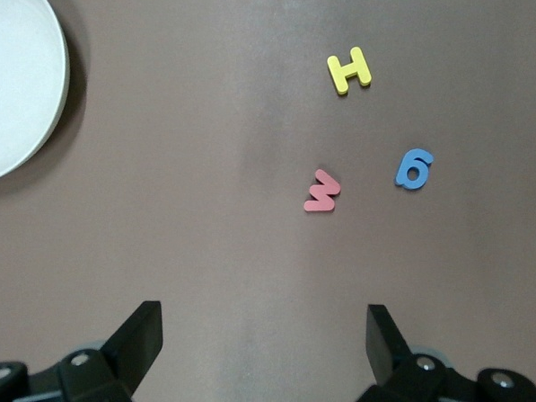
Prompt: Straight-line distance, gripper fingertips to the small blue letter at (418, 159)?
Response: 0.192 metres

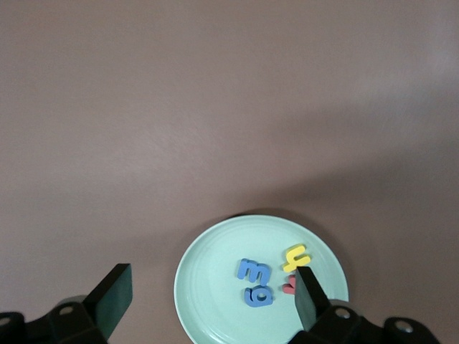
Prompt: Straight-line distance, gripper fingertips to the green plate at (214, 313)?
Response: 0.217 metres

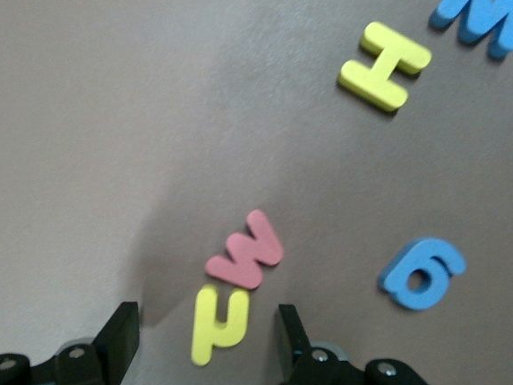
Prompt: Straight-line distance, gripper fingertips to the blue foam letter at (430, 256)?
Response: 0.106 metres

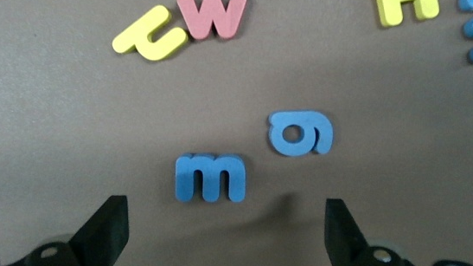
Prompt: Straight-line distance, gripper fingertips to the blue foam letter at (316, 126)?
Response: 0.063 metres

